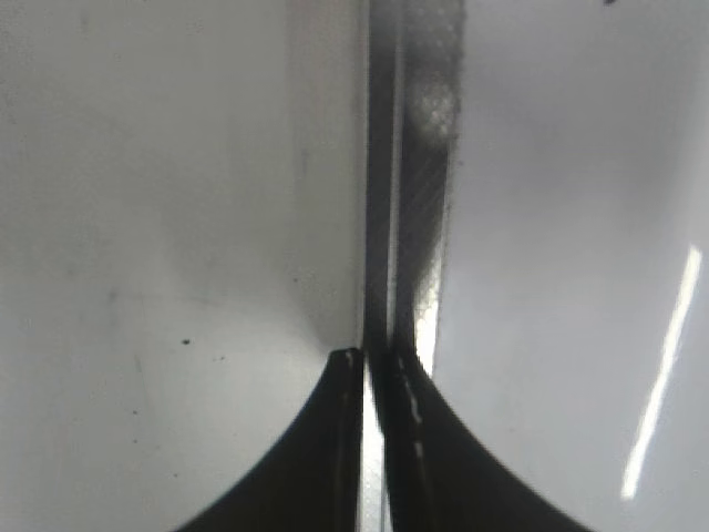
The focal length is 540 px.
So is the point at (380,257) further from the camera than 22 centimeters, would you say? no
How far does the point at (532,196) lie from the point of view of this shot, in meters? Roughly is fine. around 0.11 meters
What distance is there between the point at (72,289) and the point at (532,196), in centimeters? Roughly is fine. around 10 centimeters
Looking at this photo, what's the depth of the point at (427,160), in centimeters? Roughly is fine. around 11 centimeters
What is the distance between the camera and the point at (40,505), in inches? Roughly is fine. around 6 inches
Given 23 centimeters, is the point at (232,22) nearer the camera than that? yes
